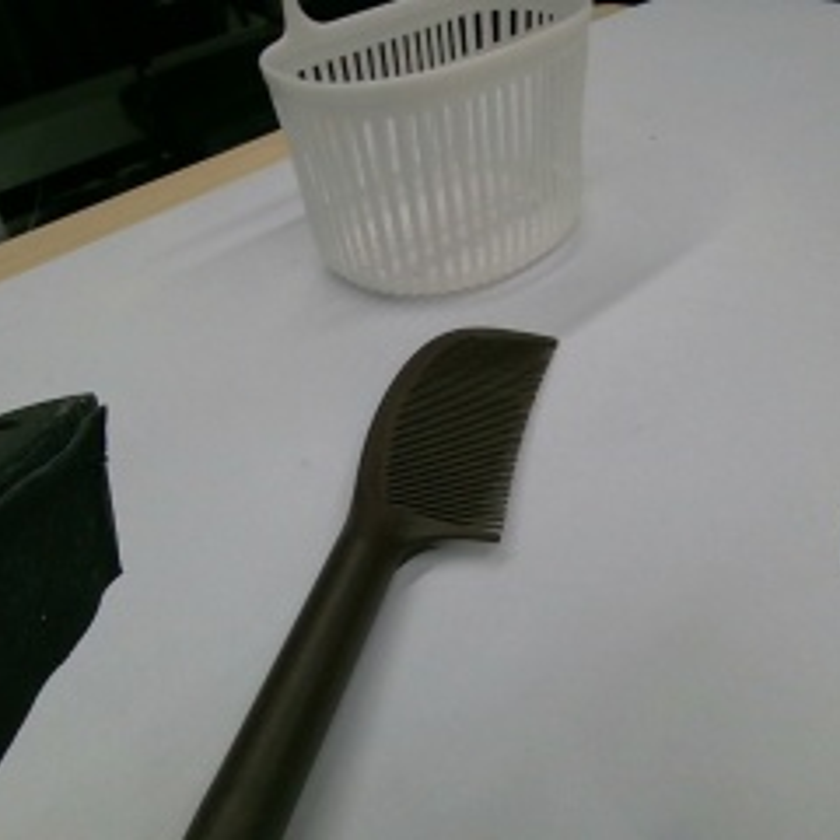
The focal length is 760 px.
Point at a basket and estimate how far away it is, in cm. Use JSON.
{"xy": [425, 89], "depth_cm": 25.5}
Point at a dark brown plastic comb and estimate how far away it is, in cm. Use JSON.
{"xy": [460, 397], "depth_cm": 26.4}
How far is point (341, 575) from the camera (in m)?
0.20
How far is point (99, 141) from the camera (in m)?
1.61
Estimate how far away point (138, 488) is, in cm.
24.9
